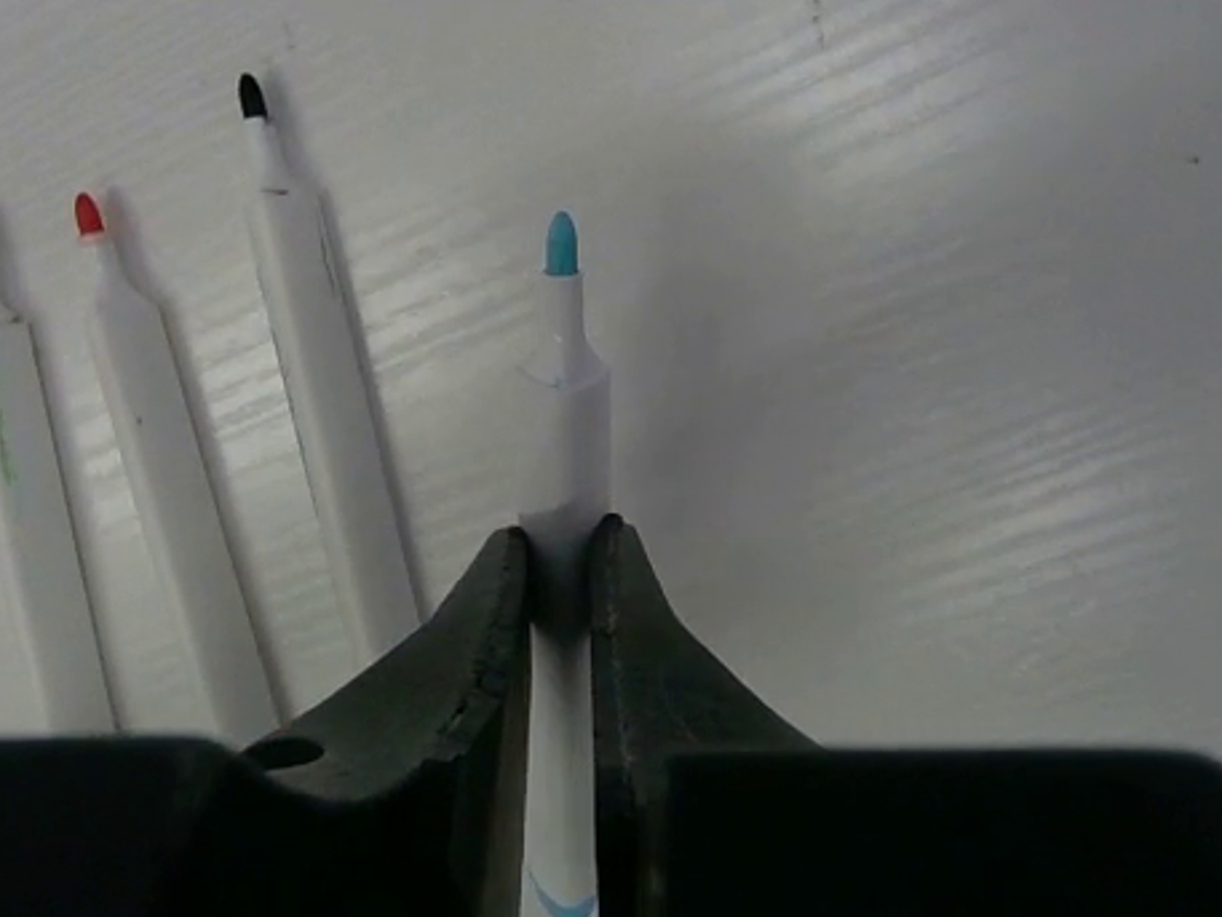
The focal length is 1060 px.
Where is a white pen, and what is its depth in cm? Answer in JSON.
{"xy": [316, 340], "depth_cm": 17.9}
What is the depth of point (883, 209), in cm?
16.9
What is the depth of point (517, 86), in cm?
17.0
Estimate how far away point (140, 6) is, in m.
0.17
